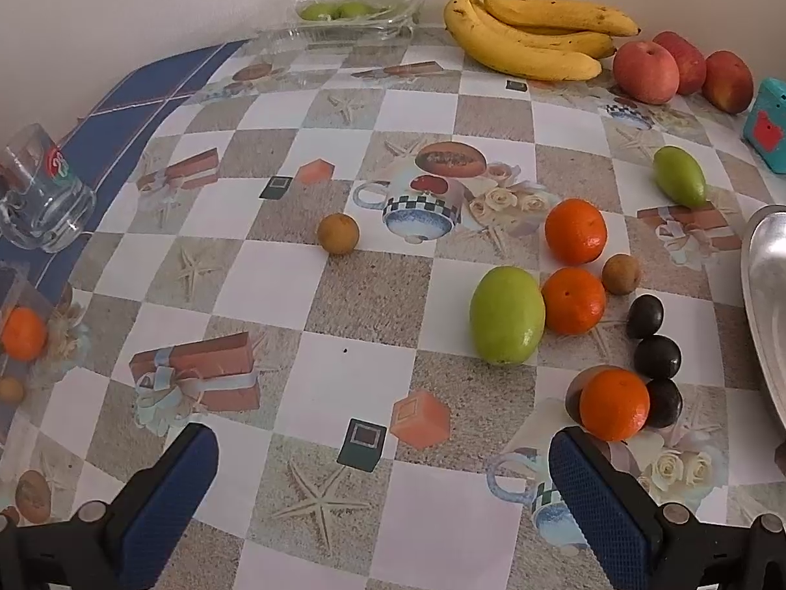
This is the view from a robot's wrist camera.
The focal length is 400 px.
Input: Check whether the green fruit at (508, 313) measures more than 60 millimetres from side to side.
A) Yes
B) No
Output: B
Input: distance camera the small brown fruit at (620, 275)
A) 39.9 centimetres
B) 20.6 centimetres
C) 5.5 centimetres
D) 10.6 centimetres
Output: B
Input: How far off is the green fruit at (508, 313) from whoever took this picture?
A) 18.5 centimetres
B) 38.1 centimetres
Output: A
